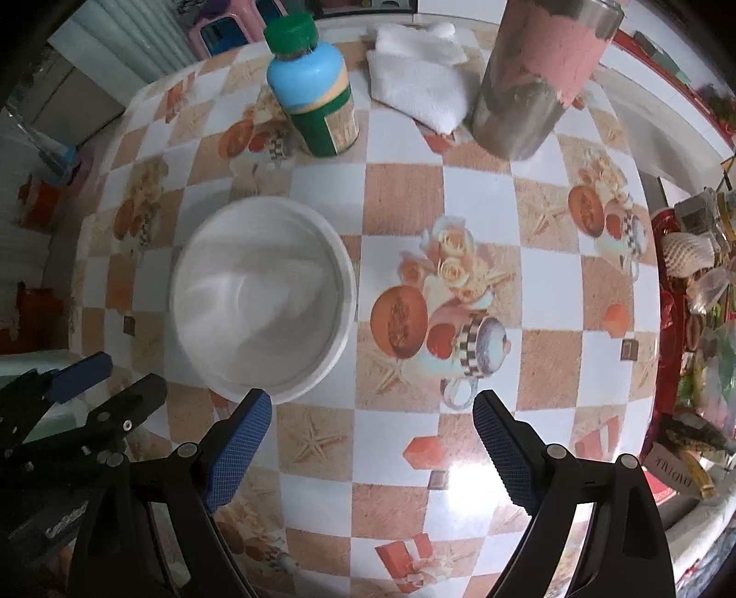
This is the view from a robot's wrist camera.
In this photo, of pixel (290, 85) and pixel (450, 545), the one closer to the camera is pixel (290, 85).
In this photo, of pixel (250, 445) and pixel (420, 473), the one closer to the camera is pixel (250, 445).
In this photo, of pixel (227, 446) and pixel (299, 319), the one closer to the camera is pixel (227, 446).
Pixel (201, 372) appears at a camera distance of 0.164 metres.
